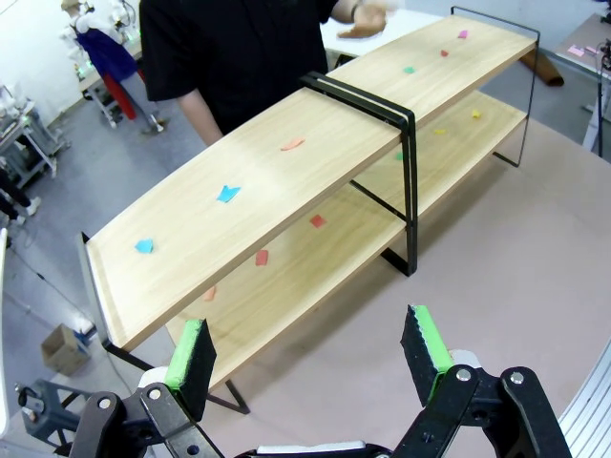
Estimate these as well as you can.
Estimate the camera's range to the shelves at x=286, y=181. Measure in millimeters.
Its depth is about 377 millimeters.
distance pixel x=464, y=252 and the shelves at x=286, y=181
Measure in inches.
17.2 inches or so.
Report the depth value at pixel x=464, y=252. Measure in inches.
I'd say 25.2 inches.
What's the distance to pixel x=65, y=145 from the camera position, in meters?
Close to 3.812 meters.
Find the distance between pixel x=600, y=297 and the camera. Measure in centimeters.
Its depth is about 49.4 centimeters.
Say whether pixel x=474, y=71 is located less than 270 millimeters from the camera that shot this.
No
